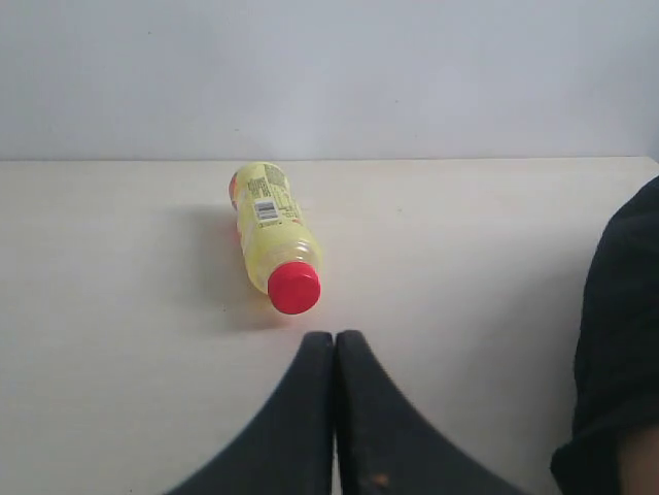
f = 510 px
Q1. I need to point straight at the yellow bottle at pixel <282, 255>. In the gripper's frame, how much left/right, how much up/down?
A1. 3.3 cm to the left; 8.1 cm down

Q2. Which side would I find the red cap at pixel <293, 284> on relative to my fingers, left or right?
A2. left

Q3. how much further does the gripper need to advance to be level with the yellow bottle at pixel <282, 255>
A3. 25.4 cm

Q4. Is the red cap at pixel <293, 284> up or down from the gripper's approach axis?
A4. down

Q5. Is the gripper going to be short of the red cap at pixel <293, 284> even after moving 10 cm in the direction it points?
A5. yes

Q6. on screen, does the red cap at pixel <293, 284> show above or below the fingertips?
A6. above

